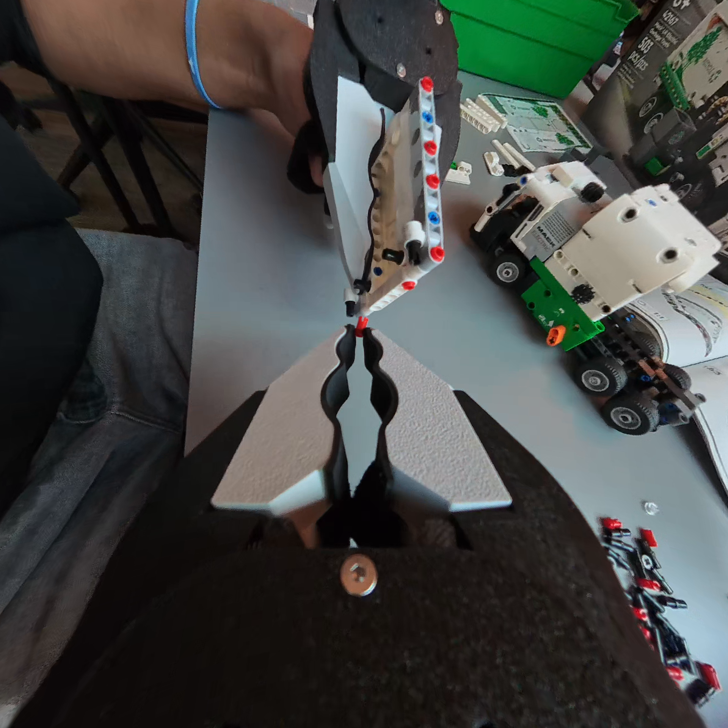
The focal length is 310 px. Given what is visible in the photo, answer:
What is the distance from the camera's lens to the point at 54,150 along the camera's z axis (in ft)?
3.438

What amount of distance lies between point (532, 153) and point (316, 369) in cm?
44.4

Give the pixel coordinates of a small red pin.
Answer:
[360,326]

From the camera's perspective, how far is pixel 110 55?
0.786ft

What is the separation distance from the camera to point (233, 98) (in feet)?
0.824

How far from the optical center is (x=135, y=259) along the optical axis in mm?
323

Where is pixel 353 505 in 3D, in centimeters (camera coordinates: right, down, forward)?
(-0.6, 7.3, 15.7)

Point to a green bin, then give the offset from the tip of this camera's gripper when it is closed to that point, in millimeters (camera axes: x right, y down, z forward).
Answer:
[532, 35], offset (217, -407, 241)

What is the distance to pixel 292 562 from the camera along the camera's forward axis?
5.1 cm

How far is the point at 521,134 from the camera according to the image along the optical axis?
0.392 m

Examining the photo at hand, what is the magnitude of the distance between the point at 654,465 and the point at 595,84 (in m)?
0.664

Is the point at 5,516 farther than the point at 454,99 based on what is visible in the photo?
Yes

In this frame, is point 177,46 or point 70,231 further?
point 70,231

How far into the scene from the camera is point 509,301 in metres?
0.264

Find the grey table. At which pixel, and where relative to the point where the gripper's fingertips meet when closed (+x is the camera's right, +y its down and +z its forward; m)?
(256, 275), offset (-0.074, -0.046, 0.059)

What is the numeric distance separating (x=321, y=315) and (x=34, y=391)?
0.215 m

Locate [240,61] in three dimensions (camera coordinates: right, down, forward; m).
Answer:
(-0.092, -0.226, 0.228)

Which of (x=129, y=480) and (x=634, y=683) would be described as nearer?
(x=634, y=683)

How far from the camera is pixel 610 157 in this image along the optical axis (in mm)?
384

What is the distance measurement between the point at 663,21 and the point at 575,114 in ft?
0.363
